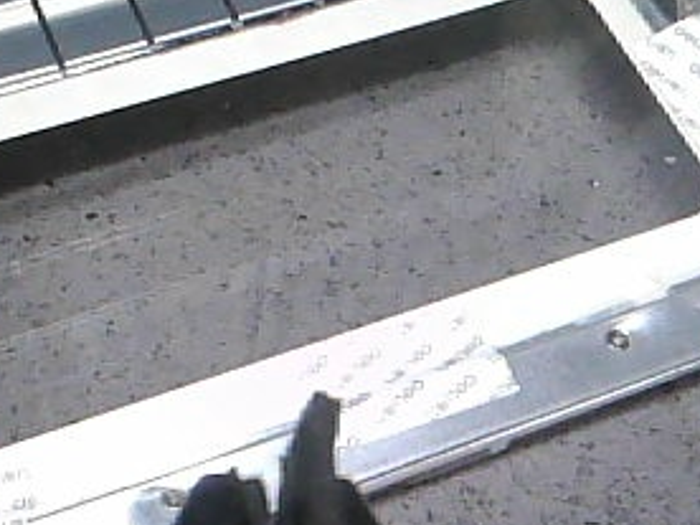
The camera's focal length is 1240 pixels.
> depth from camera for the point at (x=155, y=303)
That's 0.354 m.
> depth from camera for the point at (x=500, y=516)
That's 0.326 m.
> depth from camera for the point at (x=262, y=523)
That's 0.118 m.
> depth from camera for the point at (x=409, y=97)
That's 0.403 m.
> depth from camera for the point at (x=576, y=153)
That's 0.395 m.
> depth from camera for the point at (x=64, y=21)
That's 0.355 m.
